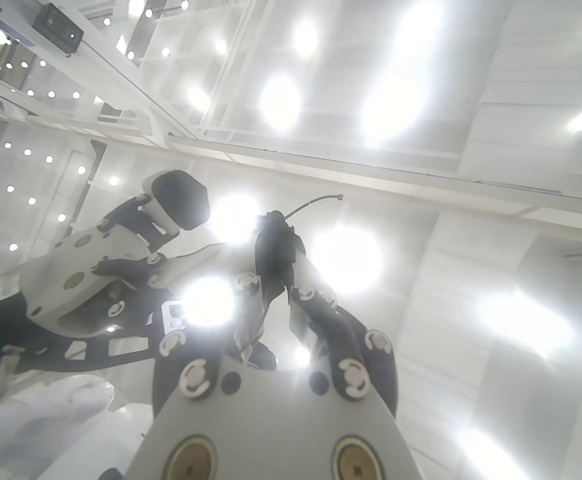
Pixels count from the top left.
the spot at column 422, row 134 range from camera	5.957 m
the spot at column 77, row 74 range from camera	5.613 m
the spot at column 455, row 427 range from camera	4.664 m
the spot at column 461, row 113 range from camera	5.793 m
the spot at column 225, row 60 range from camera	7.937 m
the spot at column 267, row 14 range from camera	7.676 m
